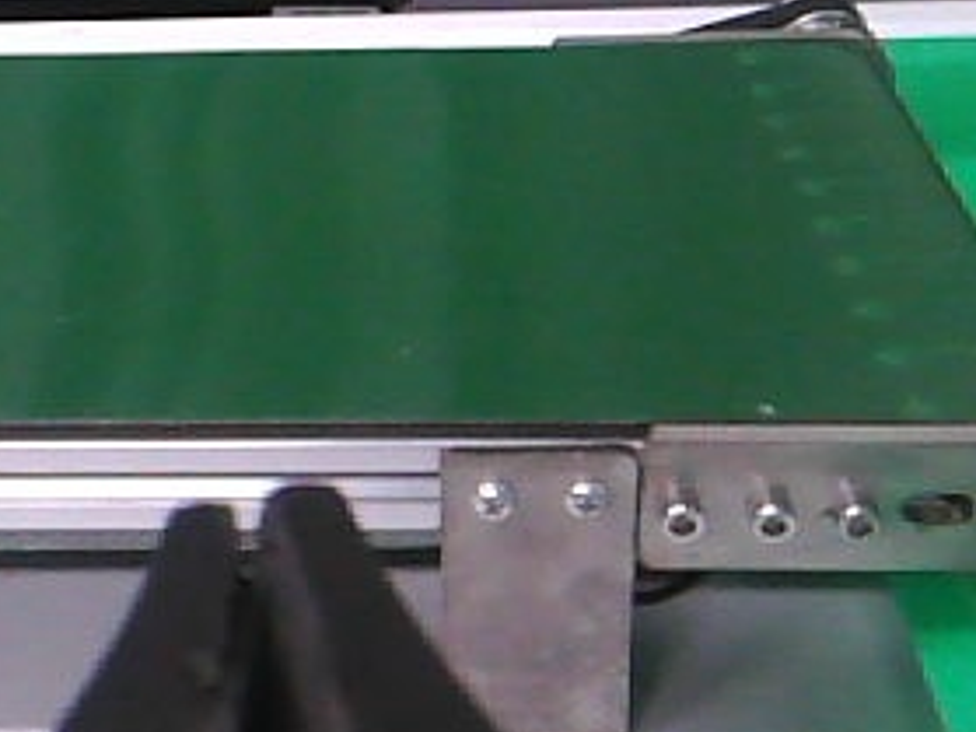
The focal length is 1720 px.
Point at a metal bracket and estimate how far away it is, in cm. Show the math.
Pixel: (543, 520)
Endpoints: (442, 597), (631, 597)
Size in pixels = 631 − 442 = 189 px
Physical size ≈ 3.3 cm
Depth = focal length × physical size / size in pixels = 1720 × 3.3 / 189 = 30.0 cm
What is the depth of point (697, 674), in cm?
33.7
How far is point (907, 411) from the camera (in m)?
0.29
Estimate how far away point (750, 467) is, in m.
0.29
